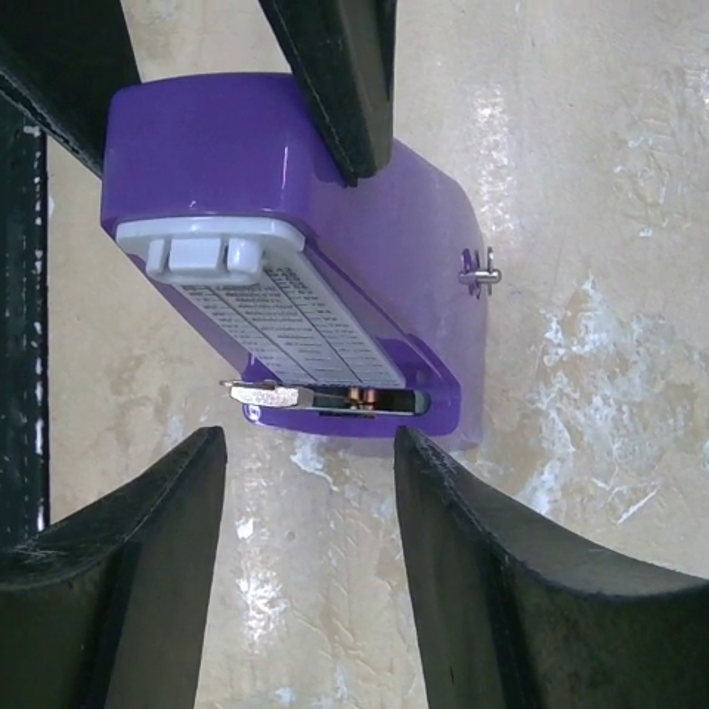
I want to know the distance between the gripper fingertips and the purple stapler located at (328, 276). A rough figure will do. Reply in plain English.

Looks like 5 centimeters.

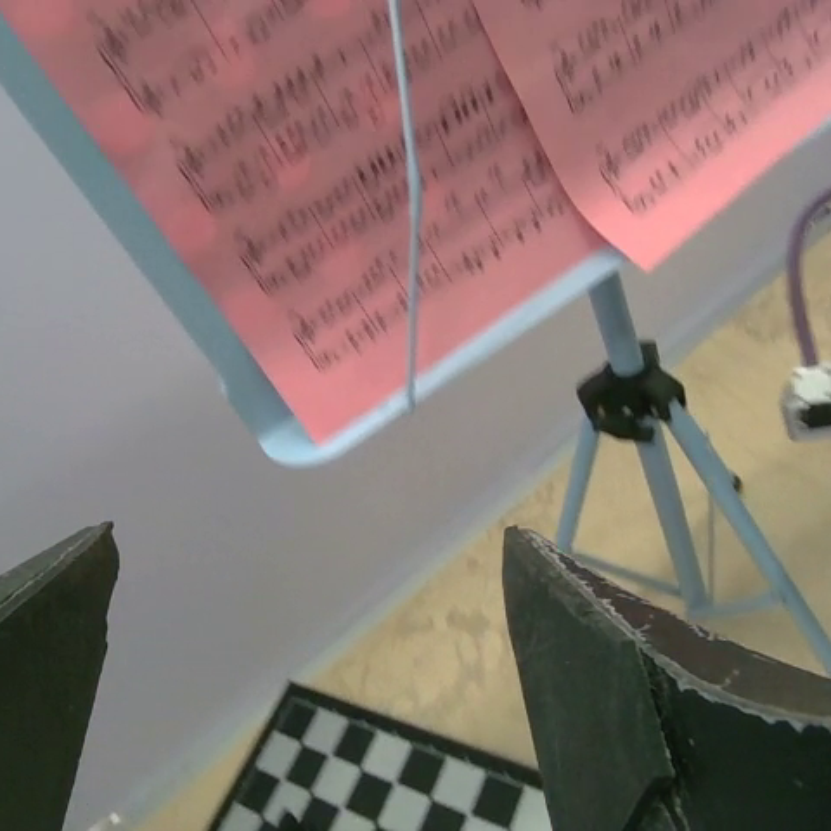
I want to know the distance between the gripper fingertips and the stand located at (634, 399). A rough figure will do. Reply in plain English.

Looks like 34 centimeters.

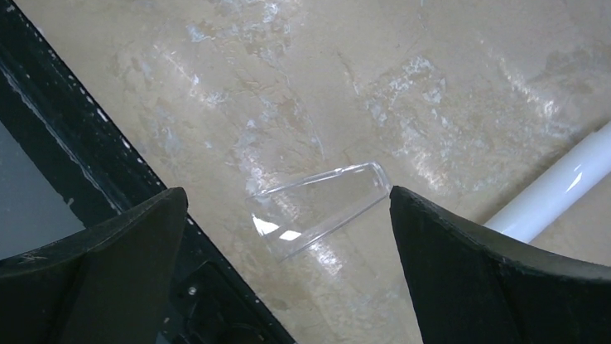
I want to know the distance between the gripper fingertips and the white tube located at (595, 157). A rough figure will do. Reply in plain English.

Looks like 30 centimeters.

